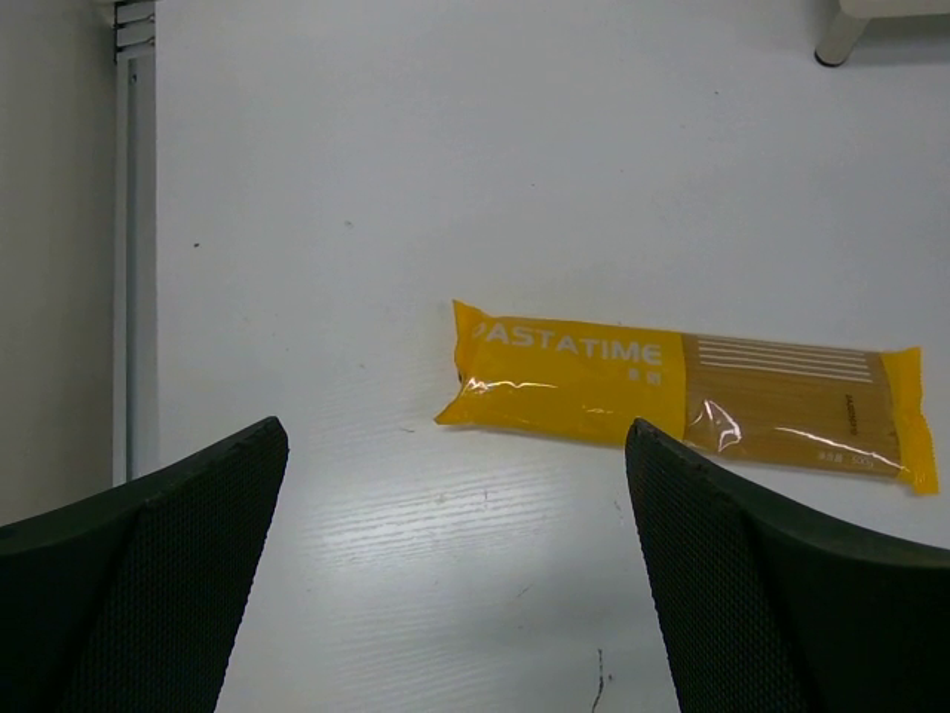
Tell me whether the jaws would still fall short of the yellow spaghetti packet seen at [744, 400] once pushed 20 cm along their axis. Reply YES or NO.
NO

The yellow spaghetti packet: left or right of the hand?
right

